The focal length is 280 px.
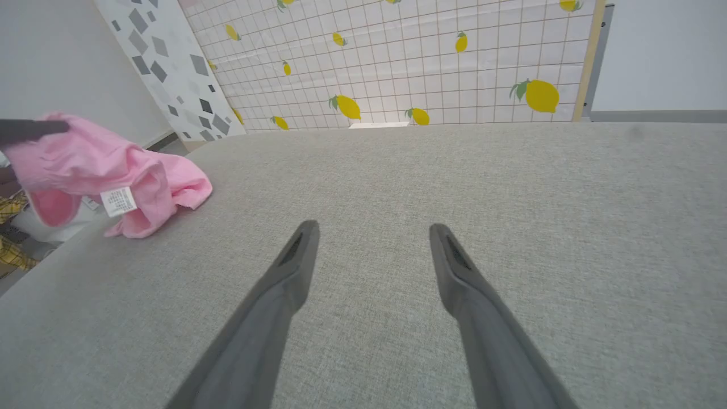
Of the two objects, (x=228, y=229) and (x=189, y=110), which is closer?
(x=228, y=229)

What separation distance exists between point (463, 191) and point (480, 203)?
21 millimetres

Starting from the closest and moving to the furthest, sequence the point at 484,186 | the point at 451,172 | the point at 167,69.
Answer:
the point at 484,186 < the point at 451,172 < the point at 167,69

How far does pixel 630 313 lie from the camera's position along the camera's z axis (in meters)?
0.143

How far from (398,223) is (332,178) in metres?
0.113

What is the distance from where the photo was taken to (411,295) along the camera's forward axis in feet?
0.601

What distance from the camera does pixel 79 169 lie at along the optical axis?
252 mm

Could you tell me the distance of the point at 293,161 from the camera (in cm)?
37.6

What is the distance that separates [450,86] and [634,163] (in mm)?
637

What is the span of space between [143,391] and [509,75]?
2.885 feet

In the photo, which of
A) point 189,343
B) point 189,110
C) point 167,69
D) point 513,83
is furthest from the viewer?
point 189,110

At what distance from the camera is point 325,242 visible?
238 millimetres

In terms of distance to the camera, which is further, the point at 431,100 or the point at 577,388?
the point at 431,100

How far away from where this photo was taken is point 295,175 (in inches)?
13.43

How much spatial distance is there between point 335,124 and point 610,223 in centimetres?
94.5

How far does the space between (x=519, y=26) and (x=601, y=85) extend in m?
0.354

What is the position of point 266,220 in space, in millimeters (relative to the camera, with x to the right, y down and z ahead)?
(-98, 18, 284)

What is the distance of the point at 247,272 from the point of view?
23.5 centimetres

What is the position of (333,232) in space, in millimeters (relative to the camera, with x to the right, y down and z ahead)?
(-26, 26, 245)

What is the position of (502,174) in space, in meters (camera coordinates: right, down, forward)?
(0.127, -0.026, 0.256)

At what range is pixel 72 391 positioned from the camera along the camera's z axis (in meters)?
0.200

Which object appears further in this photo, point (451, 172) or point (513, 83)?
point (513, 83)

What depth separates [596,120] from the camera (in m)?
0.856
